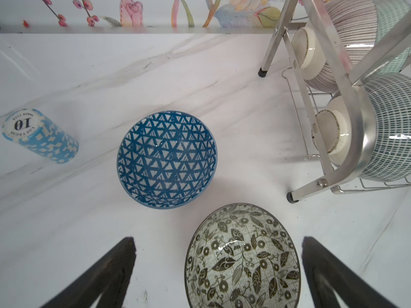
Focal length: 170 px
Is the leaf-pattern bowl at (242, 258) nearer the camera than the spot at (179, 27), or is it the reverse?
The leaf-pattern bowl at (242, 258)
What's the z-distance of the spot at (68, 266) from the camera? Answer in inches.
8.8 in
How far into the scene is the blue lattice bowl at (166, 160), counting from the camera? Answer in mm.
260 mm
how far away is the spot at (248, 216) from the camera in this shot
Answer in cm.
21.1 cm
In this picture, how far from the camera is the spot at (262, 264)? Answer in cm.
21.0 cm
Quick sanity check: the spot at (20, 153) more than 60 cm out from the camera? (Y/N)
N
